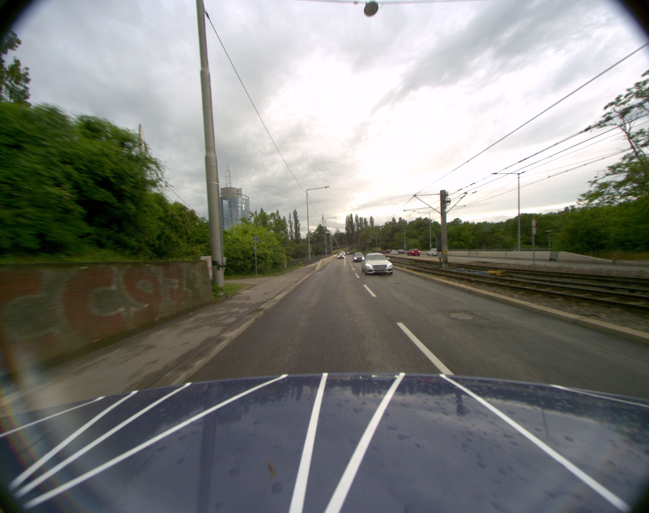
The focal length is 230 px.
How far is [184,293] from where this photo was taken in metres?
6.05

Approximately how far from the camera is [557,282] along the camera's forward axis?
9.63 metres

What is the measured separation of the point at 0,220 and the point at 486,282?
15652 mm

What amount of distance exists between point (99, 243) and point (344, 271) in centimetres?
1576

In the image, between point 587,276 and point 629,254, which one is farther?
point 629,254

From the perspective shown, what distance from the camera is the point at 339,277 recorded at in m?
14.8

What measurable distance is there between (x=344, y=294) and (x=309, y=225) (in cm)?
2433

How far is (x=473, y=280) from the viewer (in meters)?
12.3

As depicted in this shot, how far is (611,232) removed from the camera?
22.7 m

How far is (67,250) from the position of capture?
4656mm

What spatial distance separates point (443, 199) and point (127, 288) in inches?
805

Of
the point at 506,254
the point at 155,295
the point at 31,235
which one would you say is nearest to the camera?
the point at 31,235

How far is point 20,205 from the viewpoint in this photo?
152 inches

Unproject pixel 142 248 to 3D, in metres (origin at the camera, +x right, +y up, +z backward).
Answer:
(-6.66, 0.40, -8.27)

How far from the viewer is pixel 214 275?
7.92 meters

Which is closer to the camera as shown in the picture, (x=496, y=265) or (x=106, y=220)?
(x=106, y=220)

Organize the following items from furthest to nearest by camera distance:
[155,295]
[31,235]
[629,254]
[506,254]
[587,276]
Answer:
1. [506,254]
2. [629,254]
3. [587,276]
4. [155,295]
5. [31,235]

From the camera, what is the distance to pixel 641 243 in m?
19.3

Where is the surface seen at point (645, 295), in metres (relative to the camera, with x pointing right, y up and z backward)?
(9.53, -1.07, -6.79)

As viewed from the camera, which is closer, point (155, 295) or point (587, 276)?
point (155, 295)

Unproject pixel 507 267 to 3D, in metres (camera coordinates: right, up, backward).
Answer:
(13.60, -0.64, -17.07)

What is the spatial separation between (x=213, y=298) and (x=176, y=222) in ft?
13.5

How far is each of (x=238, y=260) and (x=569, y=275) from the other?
19222 mm
